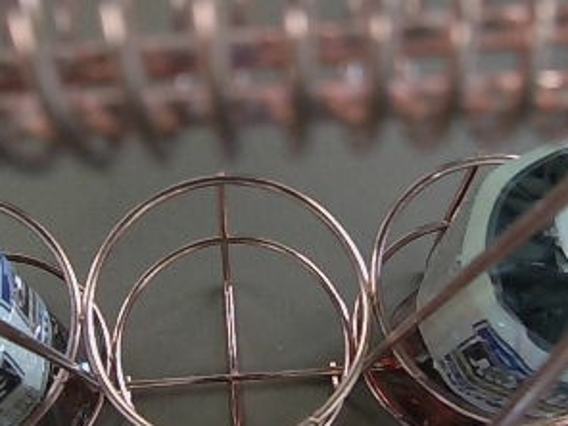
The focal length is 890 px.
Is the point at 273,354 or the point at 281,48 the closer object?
the point at 281,48

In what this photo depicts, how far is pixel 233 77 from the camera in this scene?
0.09 meters

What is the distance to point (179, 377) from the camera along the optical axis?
37.2 centimetres

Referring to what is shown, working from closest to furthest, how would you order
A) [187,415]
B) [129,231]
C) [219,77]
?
[219,77], [187,415], [129,231]

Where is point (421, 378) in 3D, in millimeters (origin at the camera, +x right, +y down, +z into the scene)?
(40, 48, 260)

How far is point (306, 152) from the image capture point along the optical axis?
410 millimetres

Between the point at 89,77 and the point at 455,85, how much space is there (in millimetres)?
37

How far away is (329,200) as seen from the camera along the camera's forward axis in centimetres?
40.3

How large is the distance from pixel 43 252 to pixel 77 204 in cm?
2.7

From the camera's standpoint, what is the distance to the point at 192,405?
1.206ft

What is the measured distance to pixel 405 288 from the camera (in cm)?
38.9

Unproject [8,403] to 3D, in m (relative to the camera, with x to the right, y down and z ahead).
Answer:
(-0.071, 0.050, 0.230)

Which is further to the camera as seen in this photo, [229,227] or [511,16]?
[229,227]

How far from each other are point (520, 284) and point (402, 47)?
0.12m

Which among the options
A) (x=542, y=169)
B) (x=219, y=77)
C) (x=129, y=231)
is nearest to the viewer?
(x=219, y=77)

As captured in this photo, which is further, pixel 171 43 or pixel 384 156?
pixel 384 156

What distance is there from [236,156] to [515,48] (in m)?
0.32

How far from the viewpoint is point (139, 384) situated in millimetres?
367

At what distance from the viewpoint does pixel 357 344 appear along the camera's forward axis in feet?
1.02

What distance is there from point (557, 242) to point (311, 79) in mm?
120

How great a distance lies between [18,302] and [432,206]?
0.23m

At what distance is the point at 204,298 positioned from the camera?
1.261ft

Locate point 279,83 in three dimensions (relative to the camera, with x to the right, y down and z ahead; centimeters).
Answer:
(0.0, -1.3, 8.7)
